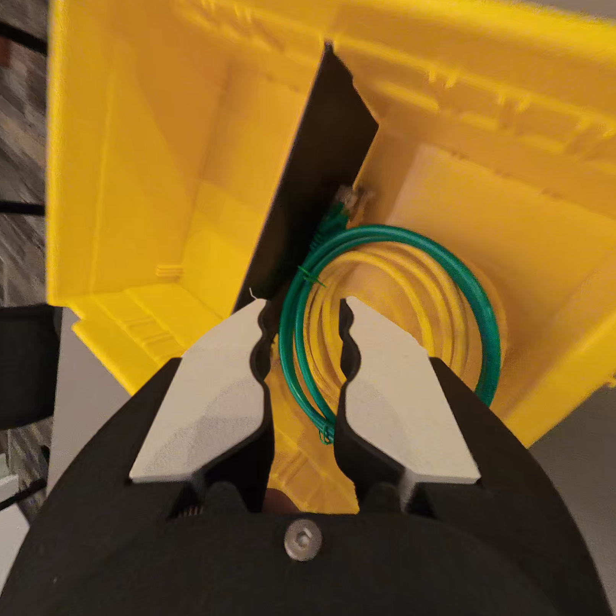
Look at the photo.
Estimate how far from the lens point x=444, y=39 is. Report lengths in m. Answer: 0.088 metres.
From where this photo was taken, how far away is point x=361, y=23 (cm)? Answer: 10.1 centimetres.
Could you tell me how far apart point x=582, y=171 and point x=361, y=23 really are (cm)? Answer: 9.3 centimetres.
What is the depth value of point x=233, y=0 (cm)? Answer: 13.4 centimetres.
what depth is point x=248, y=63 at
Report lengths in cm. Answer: 21.2 centimetres.
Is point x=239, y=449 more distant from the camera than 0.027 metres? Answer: Yes.
